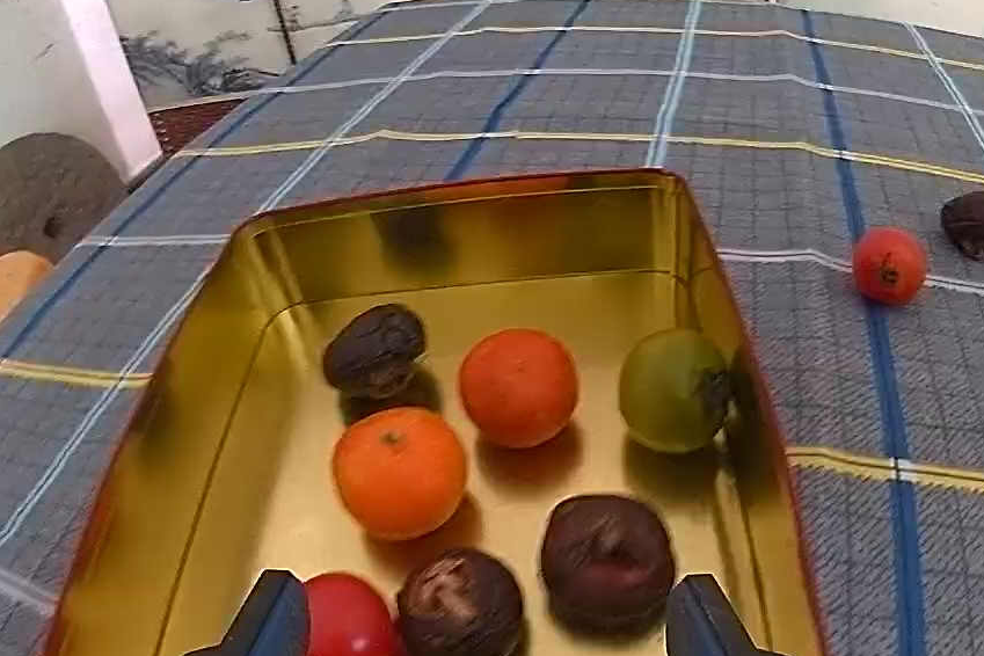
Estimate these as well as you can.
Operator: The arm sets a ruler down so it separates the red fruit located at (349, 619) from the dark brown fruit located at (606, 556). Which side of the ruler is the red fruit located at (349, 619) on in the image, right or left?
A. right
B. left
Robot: B
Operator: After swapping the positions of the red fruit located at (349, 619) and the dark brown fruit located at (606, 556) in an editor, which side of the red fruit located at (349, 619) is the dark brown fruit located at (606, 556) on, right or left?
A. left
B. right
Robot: A
